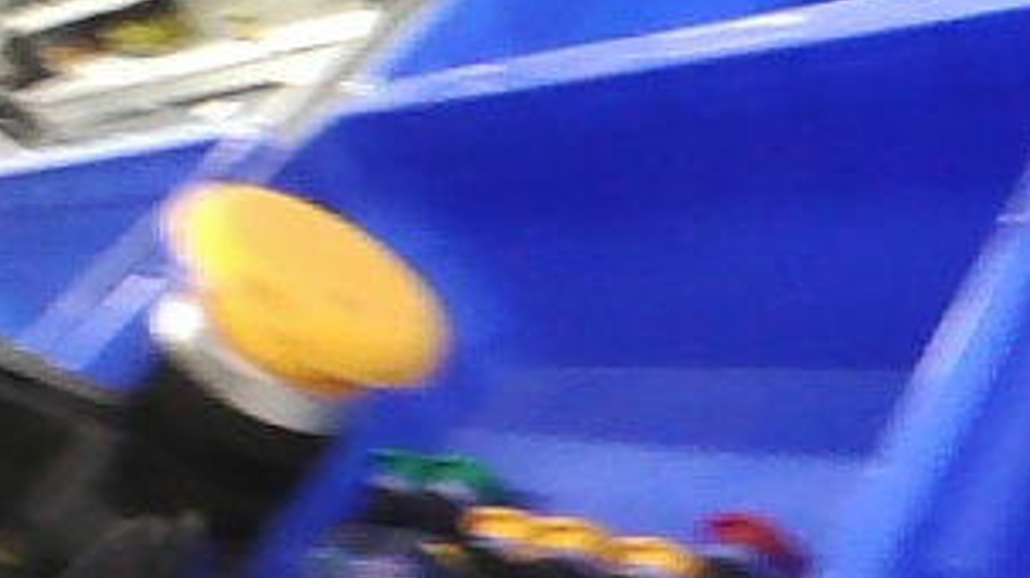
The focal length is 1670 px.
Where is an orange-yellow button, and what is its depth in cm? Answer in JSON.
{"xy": [311, 300], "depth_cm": 21.2}
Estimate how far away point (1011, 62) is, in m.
0.532
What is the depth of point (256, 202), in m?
0.227
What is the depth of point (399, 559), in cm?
67.9
